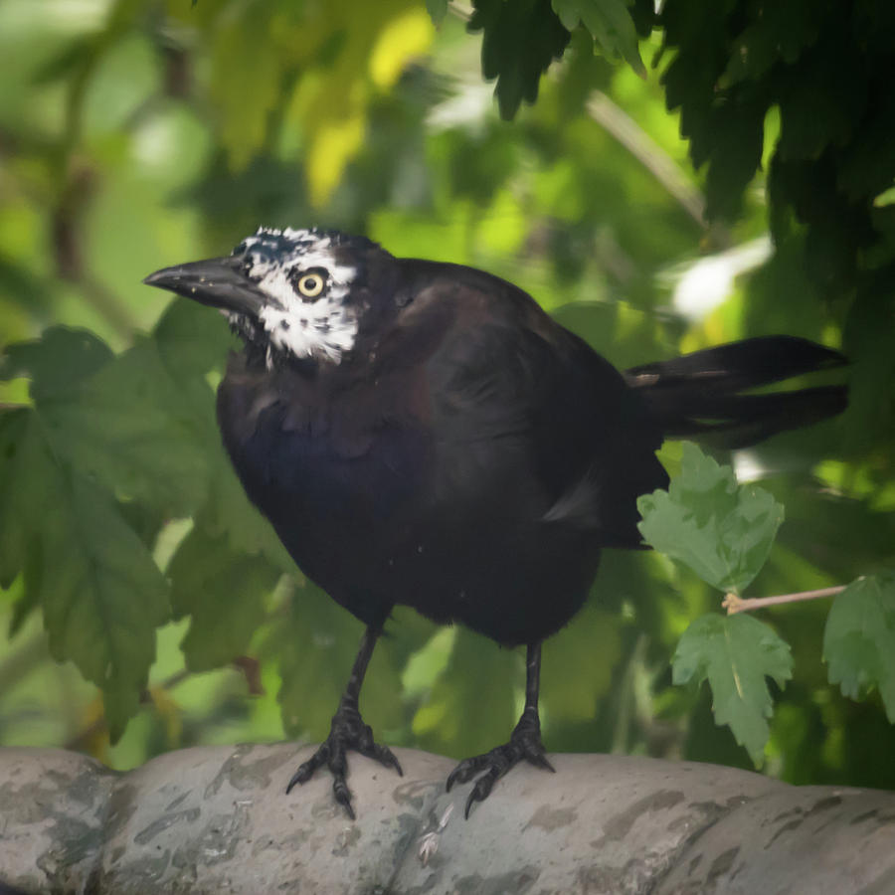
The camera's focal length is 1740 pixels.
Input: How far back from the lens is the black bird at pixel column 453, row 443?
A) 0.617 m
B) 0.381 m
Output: A)
